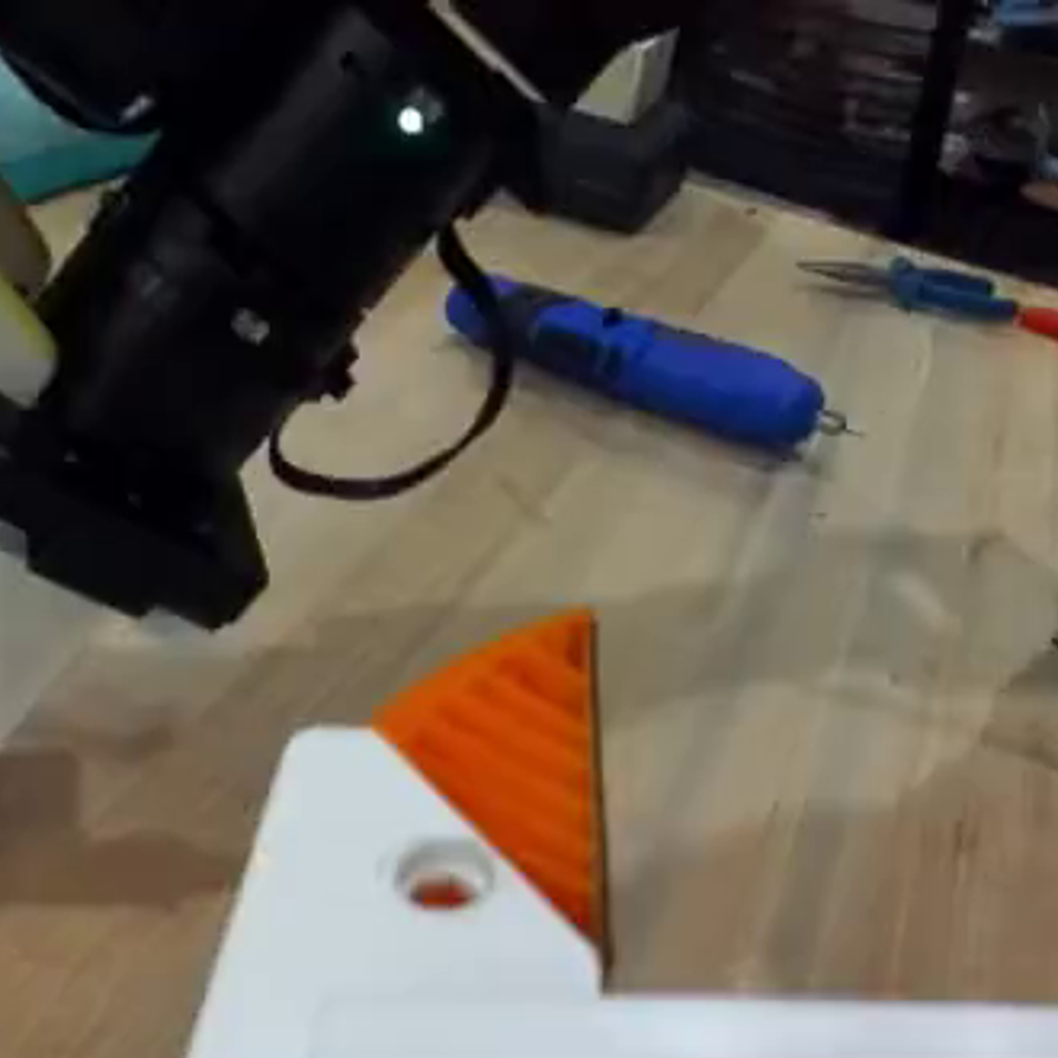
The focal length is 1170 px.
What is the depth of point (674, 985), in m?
0.327
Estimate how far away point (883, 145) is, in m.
1.779
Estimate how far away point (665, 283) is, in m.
0.776
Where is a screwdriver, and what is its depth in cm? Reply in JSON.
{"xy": [706, 383], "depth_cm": 58.4}
